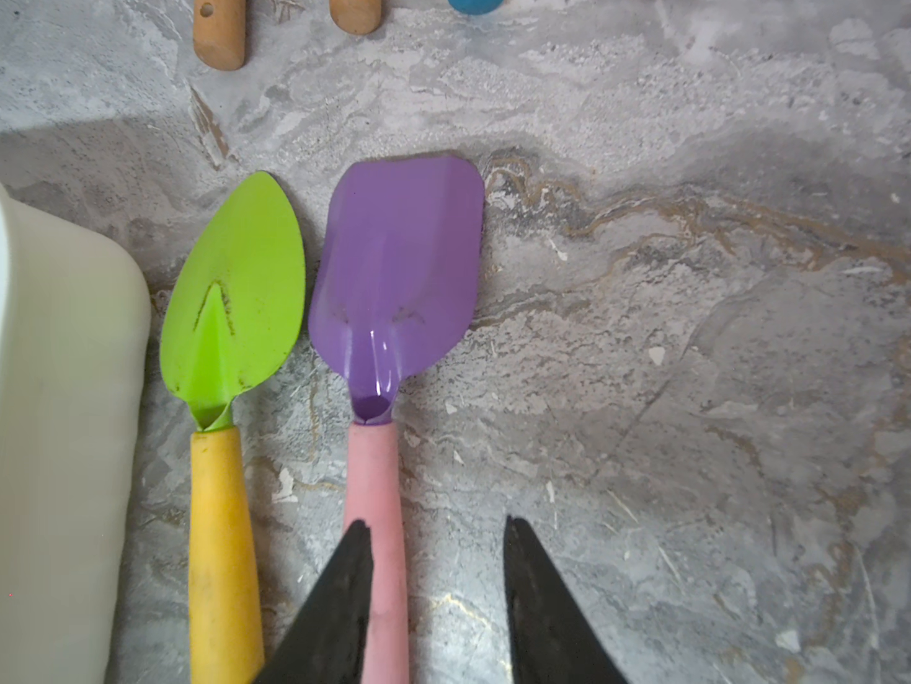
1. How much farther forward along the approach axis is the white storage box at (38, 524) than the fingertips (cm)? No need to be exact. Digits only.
3
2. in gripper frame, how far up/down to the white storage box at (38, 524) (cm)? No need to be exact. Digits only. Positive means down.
4
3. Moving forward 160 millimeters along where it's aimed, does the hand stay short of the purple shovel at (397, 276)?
no
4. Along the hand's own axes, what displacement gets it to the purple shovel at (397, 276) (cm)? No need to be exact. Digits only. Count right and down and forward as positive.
-2, -3, 8
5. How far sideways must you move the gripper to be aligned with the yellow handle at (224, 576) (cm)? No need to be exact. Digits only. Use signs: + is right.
-8
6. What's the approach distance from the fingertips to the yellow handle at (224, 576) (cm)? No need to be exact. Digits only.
3
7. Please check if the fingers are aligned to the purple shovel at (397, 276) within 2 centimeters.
no
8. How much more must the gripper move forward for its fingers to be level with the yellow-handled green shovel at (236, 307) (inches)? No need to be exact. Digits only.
3
